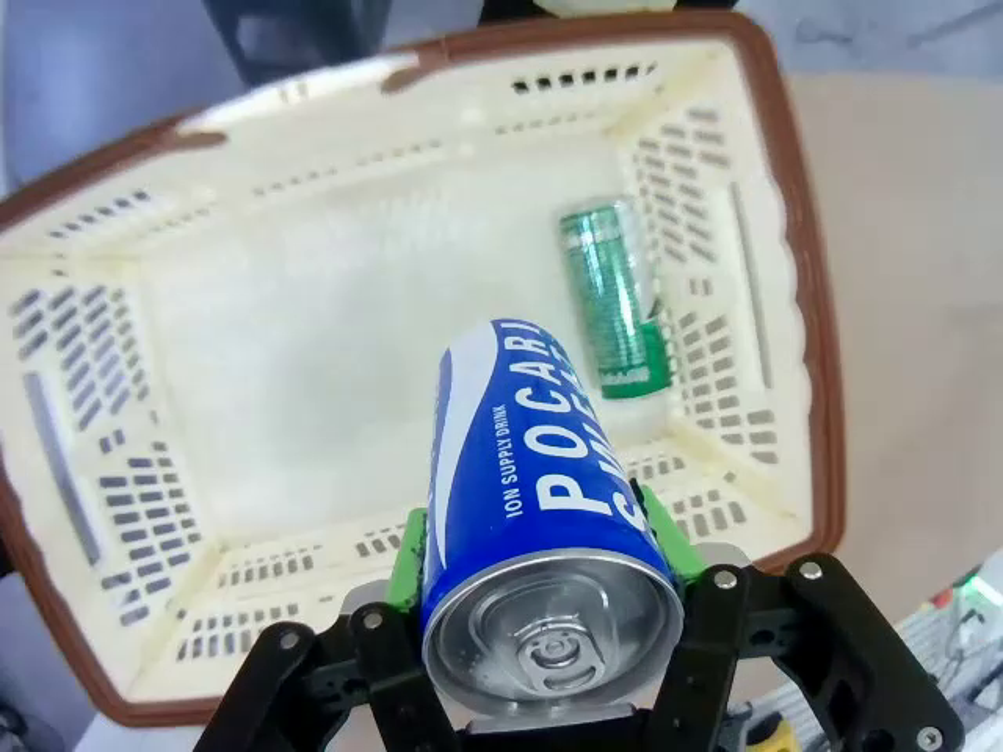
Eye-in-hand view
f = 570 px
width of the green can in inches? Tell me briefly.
Somewhere near 1.9 inches.
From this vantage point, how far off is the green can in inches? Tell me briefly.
That's 14.1 inches.
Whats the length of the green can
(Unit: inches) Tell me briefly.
Maybe 5.1 inches.
